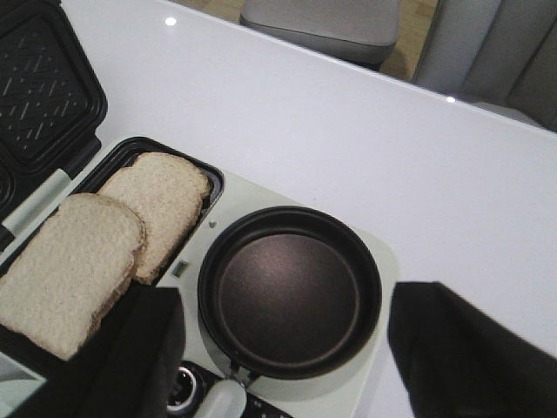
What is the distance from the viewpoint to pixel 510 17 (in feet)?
3.04

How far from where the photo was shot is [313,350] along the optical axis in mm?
369

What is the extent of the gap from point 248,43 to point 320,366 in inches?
20.40

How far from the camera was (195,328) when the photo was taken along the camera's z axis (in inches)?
14.72

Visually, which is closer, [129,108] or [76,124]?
[76,124]

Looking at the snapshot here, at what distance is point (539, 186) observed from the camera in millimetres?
559

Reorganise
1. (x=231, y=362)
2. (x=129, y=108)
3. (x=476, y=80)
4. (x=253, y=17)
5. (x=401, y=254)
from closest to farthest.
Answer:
1. (x=231, y=362)
2. (x=401, y=254)
3. (x=129, y=108)
4. (x=476, y=80)
5. (x=253, y=17)

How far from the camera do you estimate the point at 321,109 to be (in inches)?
24.23

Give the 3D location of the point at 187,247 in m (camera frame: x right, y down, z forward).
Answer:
(-0.086, 0.047, 0.417)

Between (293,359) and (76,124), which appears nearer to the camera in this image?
(293,359)

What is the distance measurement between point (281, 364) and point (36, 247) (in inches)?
9.39

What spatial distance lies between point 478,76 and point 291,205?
31.89 inches

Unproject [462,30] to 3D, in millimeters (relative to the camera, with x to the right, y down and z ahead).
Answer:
(403, -364, 936)

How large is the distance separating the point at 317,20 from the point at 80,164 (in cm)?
96.4

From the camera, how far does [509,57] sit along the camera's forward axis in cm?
98.8

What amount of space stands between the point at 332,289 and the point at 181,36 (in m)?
0.49

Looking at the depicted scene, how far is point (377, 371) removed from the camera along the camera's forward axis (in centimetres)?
42.0

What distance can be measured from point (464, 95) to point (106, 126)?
2.902 ft

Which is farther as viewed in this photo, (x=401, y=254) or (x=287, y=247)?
(x=401, y=254)

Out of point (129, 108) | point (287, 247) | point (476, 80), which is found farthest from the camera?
point (476, 80)

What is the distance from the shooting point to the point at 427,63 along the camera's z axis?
1003 millimetres

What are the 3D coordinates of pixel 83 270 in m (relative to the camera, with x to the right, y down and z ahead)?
(-0.166, 0.061, 0.372)

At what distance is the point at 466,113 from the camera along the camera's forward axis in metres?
0.62
